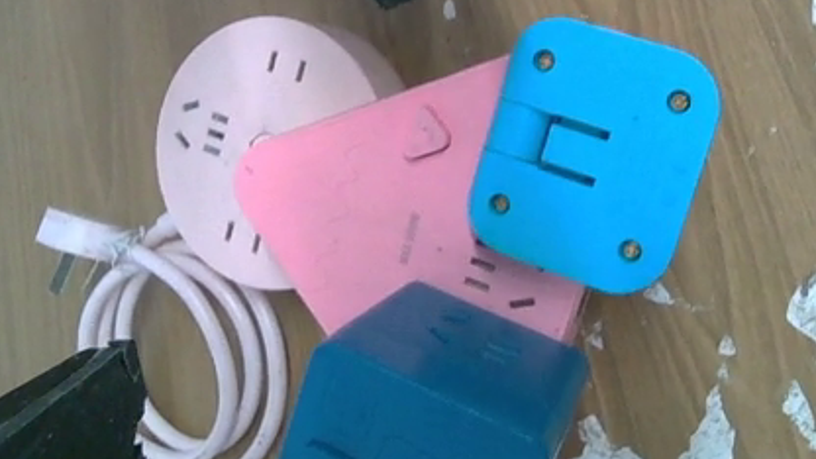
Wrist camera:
> With equal real widths, which would appear narrower in the image: the round pink disc or the flat light-blue square plug?
the round pink disc
> A tool is carried from the round pink disc straight over to the dark-blue cube adapter. Does it head right or left in the picture?
right
> If the image were flipped left-to-right, on which side of the dark-blue cube adapter would the round pink disc be, right or left?
right
> If you were moving the flat light-blue square plug instead, would you move it left or right, as the camera sees it, to put it dead centre?
left
> If this photo were flipped vertically, which side of the salmon-pink triangular socket would the flat light-blue square plug appear on, right or left?
right
> If the photo were read like a map with north at the top, which of the dark-blue cube adapter or the round pink disc would be further north?
the round pink disc
